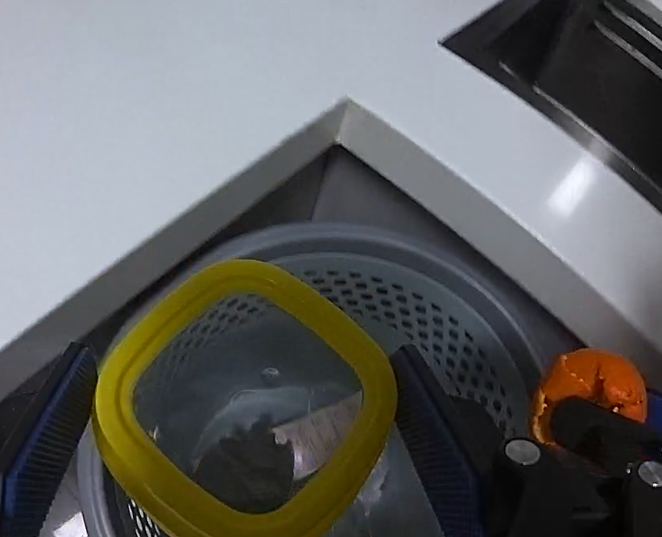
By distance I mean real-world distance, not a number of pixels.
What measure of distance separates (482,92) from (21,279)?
0.268 metres

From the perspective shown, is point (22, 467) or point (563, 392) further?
point (563, 392)

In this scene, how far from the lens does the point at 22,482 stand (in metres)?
0.065

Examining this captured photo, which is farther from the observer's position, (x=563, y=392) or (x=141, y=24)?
(x=141, y=24)

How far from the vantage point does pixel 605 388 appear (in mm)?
146

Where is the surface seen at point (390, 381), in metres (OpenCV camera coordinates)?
(0.014, 0.026, 0.114)

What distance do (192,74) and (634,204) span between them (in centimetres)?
27.1

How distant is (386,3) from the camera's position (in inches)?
12.43

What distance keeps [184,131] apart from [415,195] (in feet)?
0.424

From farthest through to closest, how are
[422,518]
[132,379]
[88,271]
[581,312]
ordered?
[422,518]
[581,312]
[88,271]
[132,379]

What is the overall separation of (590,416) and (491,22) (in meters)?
0.303

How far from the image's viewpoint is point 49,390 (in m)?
0.084

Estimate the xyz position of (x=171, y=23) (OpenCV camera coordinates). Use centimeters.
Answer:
(-9.4, -14.9, 26.3)

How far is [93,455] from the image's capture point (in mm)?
202

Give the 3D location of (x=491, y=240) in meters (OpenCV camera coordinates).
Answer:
(0.086, -0.013, 0.254)

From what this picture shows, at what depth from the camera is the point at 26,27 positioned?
0.798 ft

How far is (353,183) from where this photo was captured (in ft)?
1.035

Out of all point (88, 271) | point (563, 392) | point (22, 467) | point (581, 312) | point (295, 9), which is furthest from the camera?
point (295, 9)

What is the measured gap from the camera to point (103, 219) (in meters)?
0.189

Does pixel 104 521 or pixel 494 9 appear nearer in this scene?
pixel 104 521

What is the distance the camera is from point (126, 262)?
189mm

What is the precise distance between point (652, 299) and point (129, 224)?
265mm

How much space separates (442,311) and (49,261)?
0.770ft
